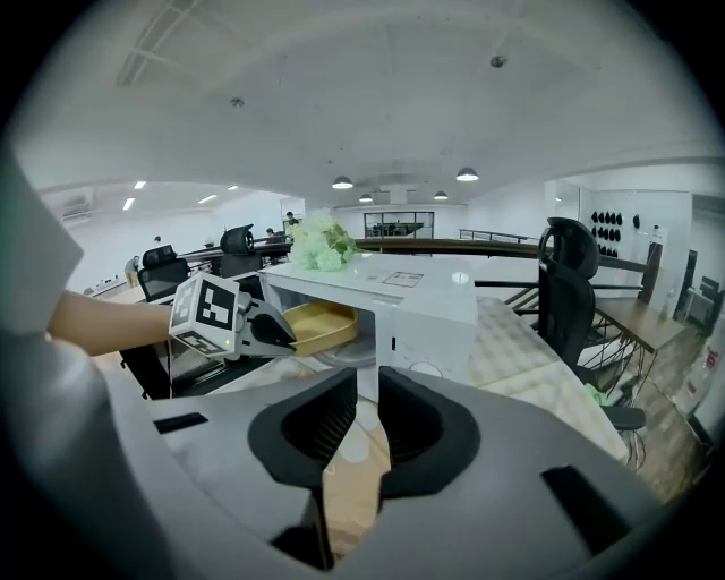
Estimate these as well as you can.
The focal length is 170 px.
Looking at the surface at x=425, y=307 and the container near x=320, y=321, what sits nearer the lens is the surface at x=425, y=307.
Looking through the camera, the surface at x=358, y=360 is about 37 cm away.
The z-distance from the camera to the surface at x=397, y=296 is 22 cm.
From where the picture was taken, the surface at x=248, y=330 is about 23 cm away.
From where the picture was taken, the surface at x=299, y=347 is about 30 cm away.
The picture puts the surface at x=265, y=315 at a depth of 26 cm.
